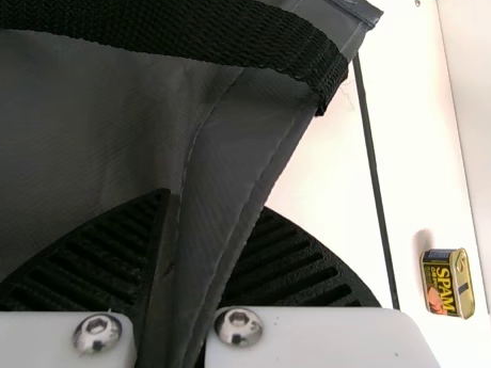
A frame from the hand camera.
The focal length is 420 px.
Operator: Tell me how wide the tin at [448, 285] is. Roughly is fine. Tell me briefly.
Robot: Probably around 69 millimeters.
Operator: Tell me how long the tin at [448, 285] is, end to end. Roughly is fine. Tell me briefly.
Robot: That's around 96 millimeters.
